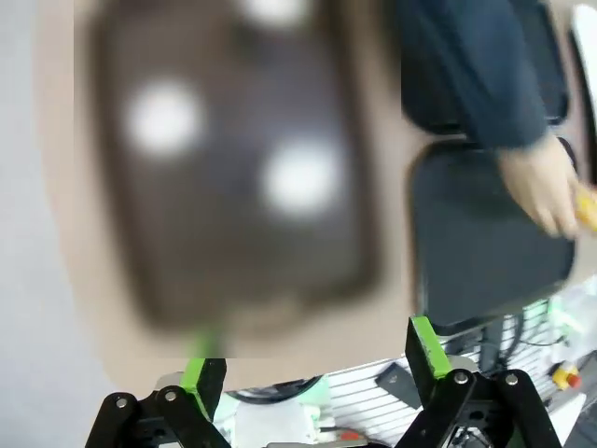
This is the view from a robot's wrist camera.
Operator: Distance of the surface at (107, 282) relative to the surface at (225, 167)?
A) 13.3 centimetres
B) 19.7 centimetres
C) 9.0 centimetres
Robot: B
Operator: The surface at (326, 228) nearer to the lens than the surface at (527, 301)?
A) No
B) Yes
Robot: B
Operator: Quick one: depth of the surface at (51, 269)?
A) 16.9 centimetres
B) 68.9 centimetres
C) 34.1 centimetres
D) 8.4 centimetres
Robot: C
